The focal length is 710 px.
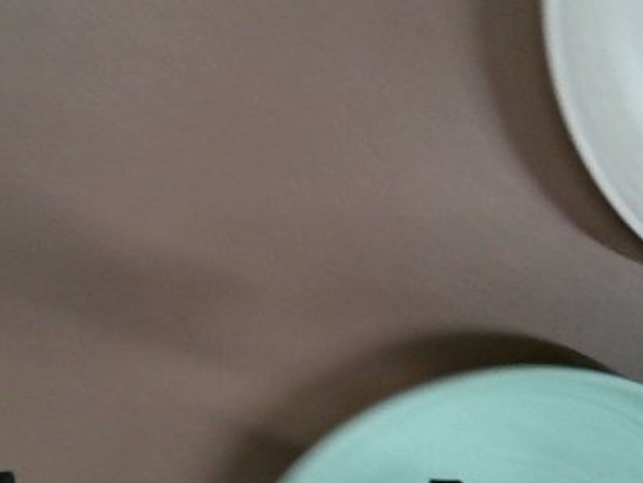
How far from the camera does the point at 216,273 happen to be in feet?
0.748

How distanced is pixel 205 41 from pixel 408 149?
2.83 inches

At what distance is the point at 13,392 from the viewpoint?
0.227m

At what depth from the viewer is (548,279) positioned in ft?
0.793

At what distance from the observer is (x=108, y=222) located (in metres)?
0.221

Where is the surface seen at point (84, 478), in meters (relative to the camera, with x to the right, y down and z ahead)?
(-0.081, 0.081, 0.234)

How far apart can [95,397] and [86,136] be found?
0.086 meters

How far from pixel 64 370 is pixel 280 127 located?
10.6cm

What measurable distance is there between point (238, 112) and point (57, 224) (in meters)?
0.067

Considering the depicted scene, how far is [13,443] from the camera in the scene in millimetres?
229

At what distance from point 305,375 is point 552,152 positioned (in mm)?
108

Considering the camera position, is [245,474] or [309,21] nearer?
[309,21]

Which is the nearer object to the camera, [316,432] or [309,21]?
[309,21]

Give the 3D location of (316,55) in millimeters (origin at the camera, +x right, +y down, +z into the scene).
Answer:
(-2, -57, 220)

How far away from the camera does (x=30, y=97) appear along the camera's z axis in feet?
0.695

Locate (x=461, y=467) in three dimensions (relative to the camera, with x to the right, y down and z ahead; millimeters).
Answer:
(47, 77, 245)

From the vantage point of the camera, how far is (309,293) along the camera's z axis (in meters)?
0.233

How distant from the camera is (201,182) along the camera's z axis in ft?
0.731

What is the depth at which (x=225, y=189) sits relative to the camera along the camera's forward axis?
0.735ft

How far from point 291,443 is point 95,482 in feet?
0.223
